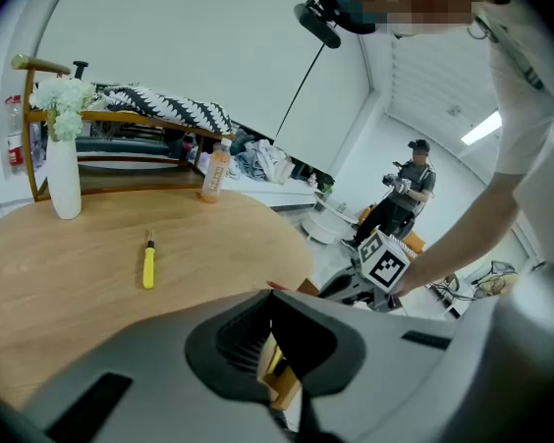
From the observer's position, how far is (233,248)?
0.38 metres

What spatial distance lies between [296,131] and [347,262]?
162.6cm

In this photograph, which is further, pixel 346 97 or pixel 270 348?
pixel 346 97

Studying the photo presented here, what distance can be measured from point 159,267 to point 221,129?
18.38 inches

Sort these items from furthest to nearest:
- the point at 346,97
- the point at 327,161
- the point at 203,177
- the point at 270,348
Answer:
the point at 327,161 > the point at 346,97 > the point at 203,177 > the point at 270,348

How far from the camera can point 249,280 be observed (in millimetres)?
318

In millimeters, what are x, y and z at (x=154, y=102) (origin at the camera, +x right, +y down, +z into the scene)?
(-307, -301, 246)

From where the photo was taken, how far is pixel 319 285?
45.02 inches

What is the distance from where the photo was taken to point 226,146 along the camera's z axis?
418mm

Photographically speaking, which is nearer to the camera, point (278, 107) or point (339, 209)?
point (278, 107)

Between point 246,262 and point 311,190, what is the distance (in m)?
2.09

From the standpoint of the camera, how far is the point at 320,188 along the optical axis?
2.51m

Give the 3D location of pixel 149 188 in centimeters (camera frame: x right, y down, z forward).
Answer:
(-41.9, -11.0, 39.3)

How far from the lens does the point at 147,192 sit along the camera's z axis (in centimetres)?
37.7

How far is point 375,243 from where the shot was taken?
24.5cm

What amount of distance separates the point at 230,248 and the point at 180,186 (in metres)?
0.33

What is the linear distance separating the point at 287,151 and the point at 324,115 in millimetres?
753

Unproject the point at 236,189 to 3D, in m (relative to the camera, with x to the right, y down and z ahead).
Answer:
(-0.316, -0.252, 1.115)

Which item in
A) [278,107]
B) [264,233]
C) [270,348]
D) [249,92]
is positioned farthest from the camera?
[278,107]

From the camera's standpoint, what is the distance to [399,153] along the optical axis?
9.026ft

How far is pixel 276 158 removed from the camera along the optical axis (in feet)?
4.22

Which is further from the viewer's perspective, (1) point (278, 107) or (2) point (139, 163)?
(1) point (278, 107)

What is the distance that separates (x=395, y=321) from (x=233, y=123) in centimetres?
129.8
